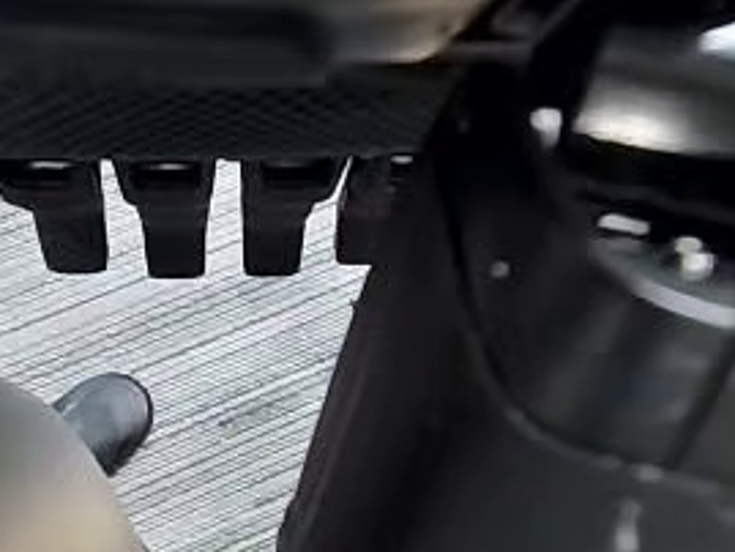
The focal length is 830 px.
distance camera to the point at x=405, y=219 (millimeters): 62
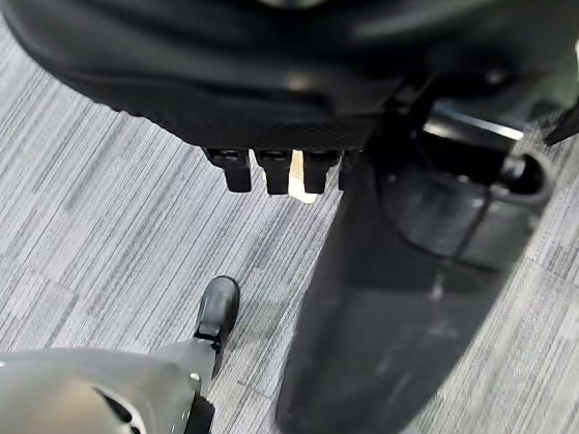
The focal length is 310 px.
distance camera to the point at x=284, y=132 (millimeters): 65
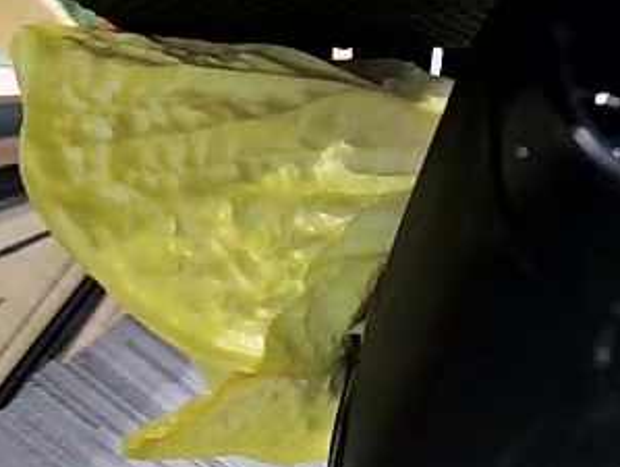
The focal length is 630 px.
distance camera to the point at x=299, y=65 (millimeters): 90
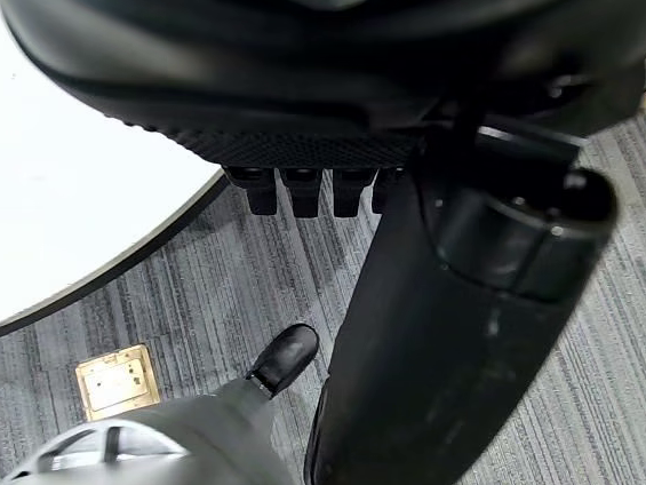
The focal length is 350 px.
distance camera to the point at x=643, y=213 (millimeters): 665
